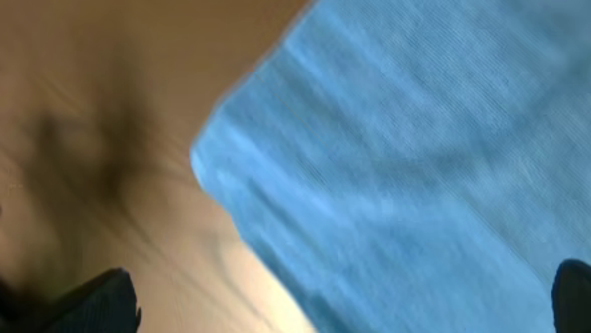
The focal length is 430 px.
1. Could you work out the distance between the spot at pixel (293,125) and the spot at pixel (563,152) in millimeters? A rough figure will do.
Close to 181 millimetres.
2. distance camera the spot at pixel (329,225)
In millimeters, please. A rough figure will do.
It's roughly 316 millimetres from the lens.
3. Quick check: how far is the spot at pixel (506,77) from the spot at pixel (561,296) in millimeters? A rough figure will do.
About 211 millimetres, straight-line.
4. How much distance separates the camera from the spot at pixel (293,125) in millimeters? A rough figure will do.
321 millimetres or so.
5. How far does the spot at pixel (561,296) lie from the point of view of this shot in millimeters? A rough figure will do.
I'd say 84 millimetres.
